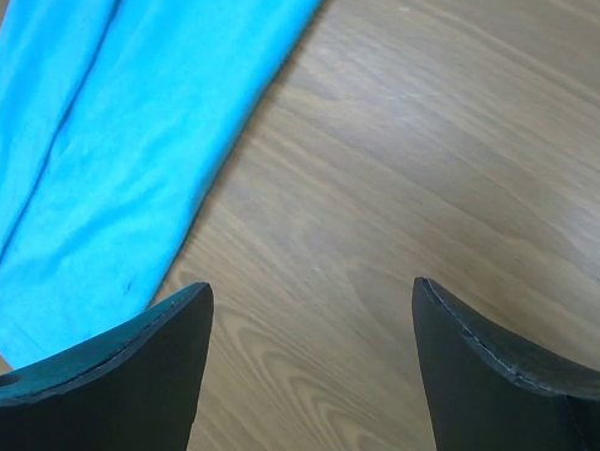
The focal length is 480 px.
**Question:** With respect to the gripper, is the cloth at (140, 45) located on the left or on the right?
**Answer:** Left.

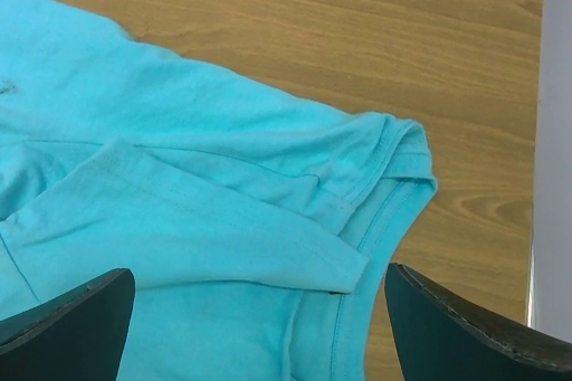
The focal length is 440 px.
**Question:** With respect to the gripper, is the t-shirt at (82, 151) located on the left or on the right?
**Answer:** Left.

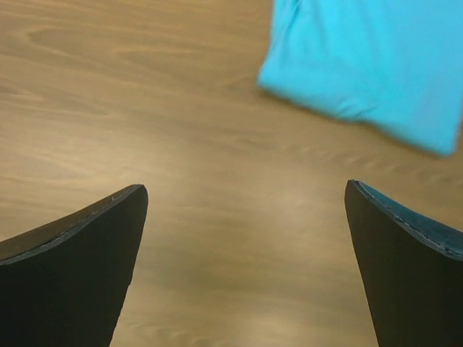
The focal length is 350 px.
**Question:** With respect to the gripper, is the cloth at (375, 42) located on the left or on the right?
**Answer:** Right.

